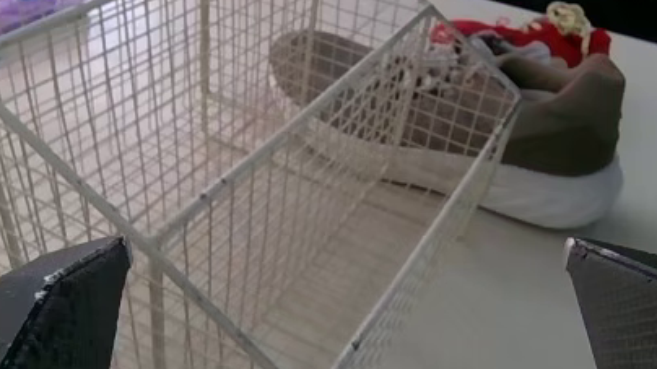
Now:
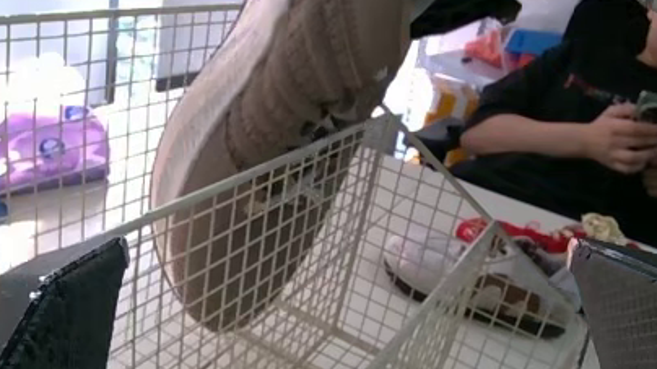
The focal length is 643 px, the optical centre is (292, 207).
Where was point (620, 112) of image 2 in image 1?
out of view
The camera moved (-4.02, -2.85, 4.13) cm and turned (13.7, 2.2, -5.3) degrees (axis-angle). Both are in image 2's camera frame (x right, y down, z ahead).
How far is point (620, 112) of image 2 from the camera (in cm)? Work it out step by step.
In image 1: out of view, so can't triangulate
Depth by eye ≈ 93.6 cm
